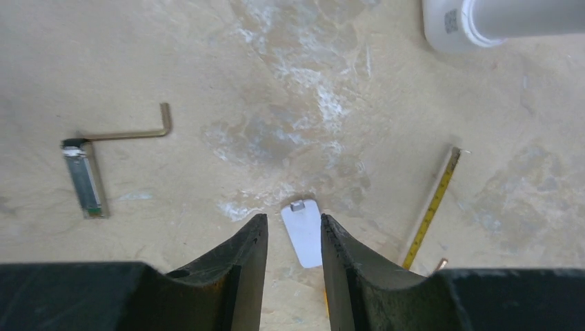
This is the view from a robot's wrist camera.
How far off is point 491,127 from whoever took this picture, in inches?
I'd say 8.6 inches.
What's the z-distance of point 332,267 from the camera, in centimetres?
9.6 centimetres, roughly.
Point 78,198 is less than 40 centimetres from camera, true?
Yes.
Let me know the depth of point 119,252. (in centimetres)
About 22.6 centimetres from the camera.
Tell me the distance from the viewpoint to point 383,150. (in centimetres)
I'd estimate 21.6 centimetres.
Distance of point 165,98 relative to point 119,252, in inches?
My estimate is 4.9 inches.
